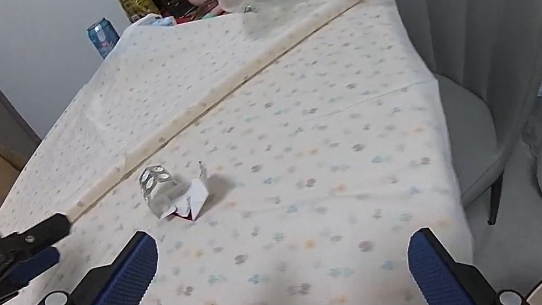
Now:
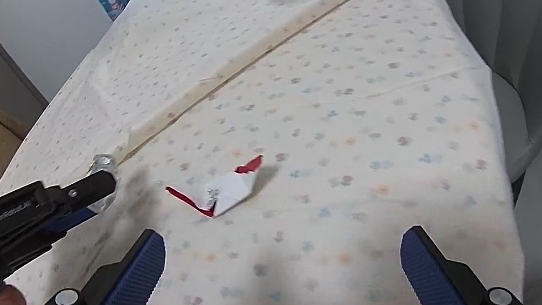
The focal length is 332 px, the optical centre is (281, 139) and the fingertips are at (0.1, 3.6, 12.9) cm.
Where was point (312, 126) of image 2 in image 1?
[282, 141]
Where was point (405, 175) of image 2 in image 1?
[359, 175]
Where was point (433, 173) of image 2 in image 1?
[383, 171]
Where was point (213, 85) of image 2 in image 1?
[197, 113]
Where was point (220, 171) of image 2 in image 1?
[206, 182]
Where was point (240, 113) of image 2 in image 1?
[221, 135]
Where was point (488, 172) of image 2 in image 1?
[431, 167]
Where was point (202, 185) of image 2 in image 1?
[191, 195]
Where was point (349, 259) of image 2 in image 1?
[315, 246]
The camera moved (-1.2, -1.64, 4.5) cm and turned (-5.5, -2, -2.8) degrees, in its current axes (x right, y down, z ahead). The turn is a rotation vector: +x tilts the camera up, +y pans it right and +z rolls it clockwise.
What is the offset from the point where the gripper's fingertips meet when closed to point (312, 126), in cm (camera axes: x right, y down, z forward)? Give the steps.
In image 1: (282, 141)
Lens distortion: small
With the camera's turn undone = (282, 141) rotated by (5.5, 2, 2.8) degrees = (294, 109)
Shift in x = 294 - 312 = -18 px
Pixels from centre = 294 - 281 = 13 px
Depth = (focal length * move right - pixels from centre * move ahead) / shift = (332 * (-1.2) - 13 * 4.5) / (-18) = (-398.4 - 58.5) / (-18) = -456.9 / (-18) = 25.4 cm
Right of the camera = (x - centre x) * depth / focal length = (312 - 281) * 25.4 / 332 = 2.4 cm
Down from the camera = (y - centre y) * depth / focal length = (126 - 139) * 25.4 / 332 = -1.0 cm
From the fingertips = (right, down, depth) - fingertips = (2.4, -1.0, 25.4) - (0.1, 3.6, 12.9) = (2.3, -4.6, 12.5) cm
Between the fingers? no
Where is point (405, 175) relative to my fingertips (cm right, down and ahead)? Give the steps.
In image 1: (359, 175)
Lens distortion: too large to triangulate
Estimated depth: about 19.8 cm
Right of the camera: about 7.8 cm
Down from the camera: about 2.3 cm
From the fingertips = (right, down, depth) - fingertips = (7.8, 2.3, 19.8) - (0.1, 3.6, 12.9) = (7.7, -1.3, 6.9) cm
Between the fingers? no
